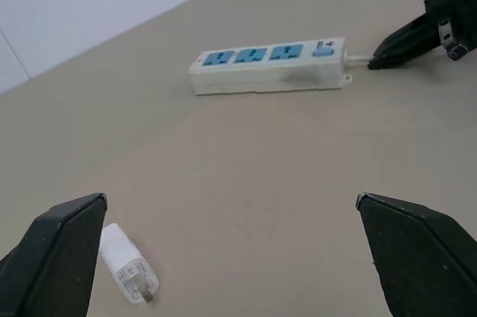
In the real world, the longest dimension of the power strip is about 0.168 metres.
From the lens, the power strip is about 0.392 metres away.
